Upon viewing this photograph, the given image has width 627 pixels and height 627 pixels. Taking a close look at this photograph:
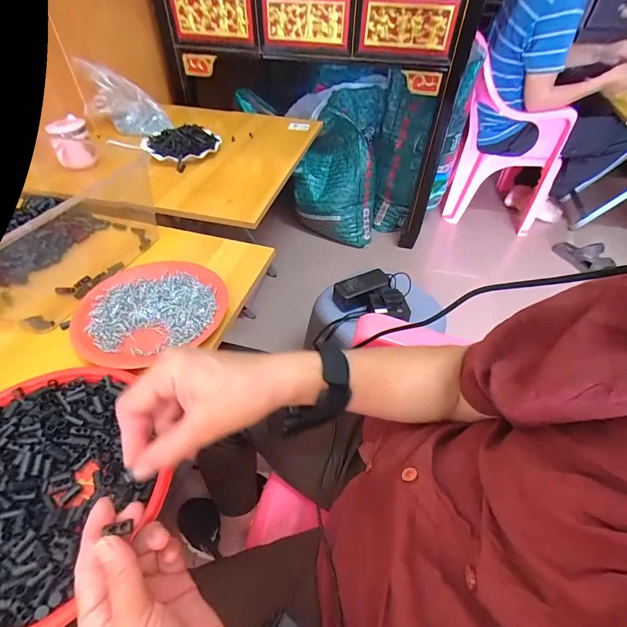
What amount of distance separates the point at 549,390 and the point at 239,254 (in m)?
0.527

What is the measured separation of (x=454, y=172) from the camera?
1.431 meters

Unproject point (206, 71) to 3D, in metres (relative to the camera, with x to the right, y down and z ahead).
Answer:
(-0.350, -0.793, 1.120)

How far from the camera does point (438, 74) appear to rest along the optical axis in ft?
3.242

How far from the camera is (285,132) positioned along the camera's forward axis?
42.75 inches

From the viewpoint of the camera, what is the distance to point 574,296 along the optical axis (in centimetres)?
24.6

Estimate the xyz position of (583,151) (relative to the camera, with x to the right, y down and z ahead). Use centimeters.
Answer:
(101.7, -61.0, 128.8)

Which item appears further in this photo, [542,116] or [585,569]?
[542,116]

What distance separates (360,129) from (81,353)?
1279 millimetres

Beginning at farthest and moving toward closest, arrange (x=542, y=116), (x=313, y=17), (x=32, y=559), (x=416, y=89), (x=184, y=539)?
(x=542, y=116), (x=416, y=89), (x=313, y=17), (x=184, y=539), (x=32, y=559)

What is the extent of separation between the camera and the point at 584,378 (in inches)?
7.80

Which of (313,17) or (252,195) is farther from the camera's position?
(252,195)

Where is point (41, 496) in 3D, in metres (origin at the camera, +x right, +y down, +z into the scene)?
(-0.245, 0.165, 0.308)

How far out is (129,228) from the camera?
2.035 feet

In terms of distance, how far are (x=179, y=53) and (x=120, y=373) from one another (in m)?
1.172

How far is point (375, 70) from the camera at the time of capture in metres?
1.078

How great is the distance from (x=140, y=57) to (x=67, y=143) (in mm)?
634

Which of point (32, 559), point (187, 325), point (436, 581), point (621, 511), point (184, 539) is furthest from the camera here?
point (184, 539)

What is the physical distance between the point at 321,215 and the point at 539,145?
0.864m

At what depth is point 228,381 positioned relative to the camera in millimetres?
242

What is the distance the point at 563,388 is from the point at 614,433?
0.031 metres

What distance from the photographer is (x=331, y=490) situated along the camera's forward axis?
47.3cm

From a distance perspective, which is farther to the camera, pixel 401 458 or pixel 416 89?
pixel 416 89
